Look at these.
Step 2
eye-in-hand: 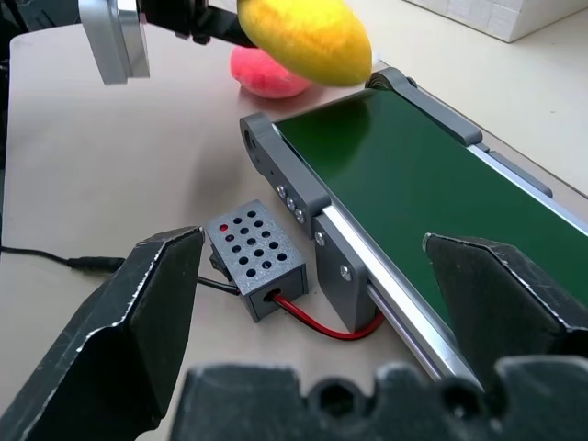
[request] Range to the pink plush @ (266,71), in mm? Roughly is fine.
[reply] 329 millimetres
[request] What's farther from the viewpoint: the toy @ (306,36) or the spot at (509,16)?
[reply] The spot at (509,16)
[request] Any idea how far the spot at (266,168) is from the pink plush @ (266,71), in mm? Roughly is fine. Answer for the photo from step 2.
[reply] 149 millimetres
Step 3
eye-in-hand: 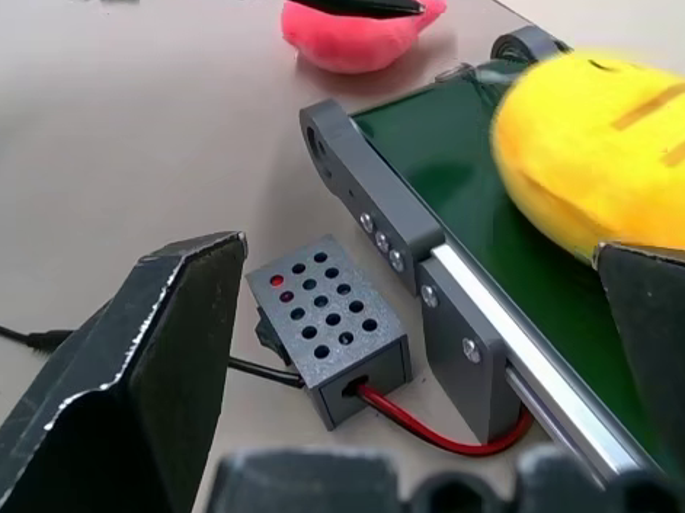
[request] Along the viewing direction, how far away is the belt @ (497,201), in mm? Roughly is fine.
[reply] 203 millimetres
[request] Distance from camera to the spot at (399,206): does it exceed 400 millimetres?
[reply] No
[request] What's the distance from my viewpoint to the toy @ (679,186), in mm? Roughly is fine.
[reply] 152 millimetres
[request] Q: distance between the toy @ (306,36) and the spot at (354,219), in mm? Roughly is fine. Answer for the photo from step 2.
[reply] 113 millimetres
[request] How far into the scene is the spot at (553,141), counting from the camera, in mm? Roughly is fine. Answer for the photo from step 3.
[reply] 175 millimetres
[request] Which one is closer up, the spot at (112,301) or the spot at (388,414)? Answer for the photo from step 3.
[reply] The spot at (112,301)
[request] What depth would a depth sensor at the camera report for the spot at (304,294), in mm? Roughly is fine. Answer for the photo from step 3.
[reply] 221 millimetres
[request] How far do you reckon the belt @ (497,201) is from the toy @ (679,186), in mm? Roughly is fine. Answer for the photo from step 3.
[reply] 63 millimetres
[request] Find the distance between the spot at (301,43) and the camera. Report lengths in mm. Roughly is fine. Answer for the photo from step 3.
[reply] 345 millimetres
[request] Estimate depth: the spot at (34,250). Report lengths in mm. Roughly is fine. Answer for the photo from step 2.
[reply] 271 millimetres
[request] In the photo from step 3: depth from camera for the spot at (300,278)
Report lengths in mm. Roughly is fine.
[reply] 226 millimetres
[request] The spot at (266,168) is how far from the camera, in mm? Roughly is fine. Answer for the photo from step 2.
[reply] 222 millimetres
